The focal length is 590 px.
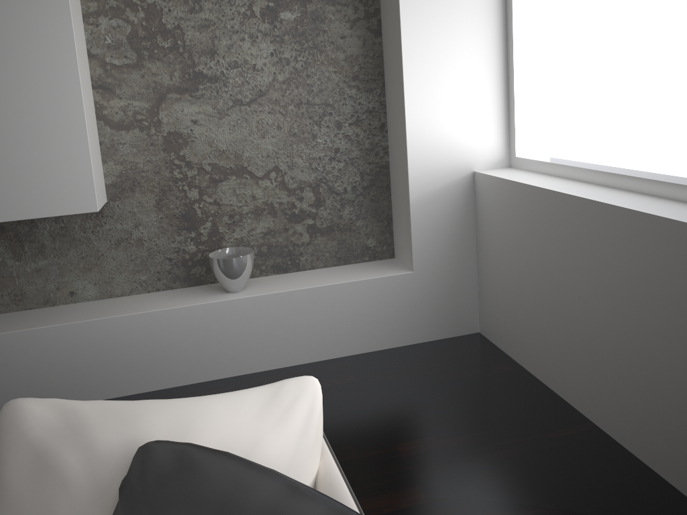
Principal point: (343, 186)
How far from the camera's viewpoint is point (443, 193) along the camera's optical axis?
9.81 feet

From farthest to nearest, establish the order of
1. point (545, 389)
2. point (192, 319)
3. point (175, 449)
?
1. point (192, 319)
2. point (545, 389)
3. point (175, 449)

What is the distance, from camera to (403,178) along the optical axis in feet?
9.85

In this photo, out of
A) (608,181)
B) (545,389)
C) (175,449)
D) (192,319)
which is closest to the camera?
(175,449)

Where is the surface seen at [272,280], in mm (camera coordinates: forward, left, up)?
(3030, 366, -482)

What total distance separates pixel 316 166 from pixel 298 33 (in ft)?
2.25

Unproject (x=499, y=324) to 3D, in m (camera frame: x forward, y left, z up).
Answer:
(2.92, -0.77, -0.68)

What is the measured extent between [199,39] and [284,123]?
0.58m

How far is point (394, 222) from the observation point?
127 inches

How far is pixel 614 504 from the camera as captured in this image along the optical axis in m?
1.83

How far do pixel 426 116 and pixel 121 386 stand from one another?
75.6 inches

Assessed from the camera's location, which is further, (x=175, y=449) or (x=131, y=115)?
(x=131, y=115)

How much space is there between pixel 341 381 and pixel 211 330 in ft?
2.16

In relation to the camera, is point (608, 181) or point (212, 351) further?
point (212, 351)

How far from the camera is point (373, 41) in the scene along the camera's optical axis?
3080mm

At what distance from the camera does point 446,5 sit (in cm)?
286

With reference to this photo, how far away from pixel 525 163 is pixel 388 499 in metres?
1.69

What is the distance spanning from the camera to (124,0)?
276 centimetres

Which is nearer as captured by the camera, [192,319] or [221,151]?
[192,319]

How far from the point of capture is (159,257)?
2.96 metres

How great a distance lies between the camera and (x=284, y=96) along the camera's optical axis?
3004 millimetres

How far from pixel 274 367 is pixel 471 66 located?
1.77 m

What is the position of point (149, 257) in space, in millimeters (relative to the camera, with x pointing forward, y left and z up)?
(2947, 965, -355)
